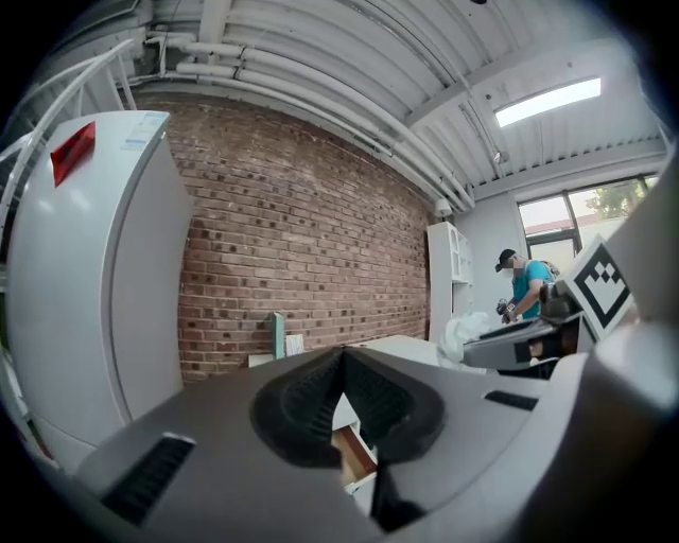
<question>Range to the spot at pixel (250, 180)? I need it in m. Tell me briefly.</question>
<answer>The spot at pixel (250, 180) sits 0.798 meters from the camera.</answer>
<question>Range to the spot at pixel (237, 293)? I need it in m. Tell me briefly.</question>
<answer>The spot at pixel (237, 293) sits 0.739 meters from the camera.</answer>
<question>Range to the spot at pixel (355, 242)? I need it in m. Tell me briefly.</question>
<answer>The spot at pixel (355, 242) sits 1.186 meters from the camera.</answer>
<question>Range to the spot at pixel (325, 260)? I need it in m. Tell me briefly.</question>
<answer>The spot at pixel (325, 260) sits 1.034 meters from the camera.</answer>
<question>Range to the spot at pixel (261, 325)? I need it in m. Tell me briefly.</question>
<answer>The spot at pixel (261, 325) sits 0.791 meters from the camera.</answer>
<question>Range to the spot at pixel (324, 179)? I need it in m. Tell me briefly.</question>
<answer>The spot at pixel (324, 179) sits 1.073 meters from the camera.</answer>
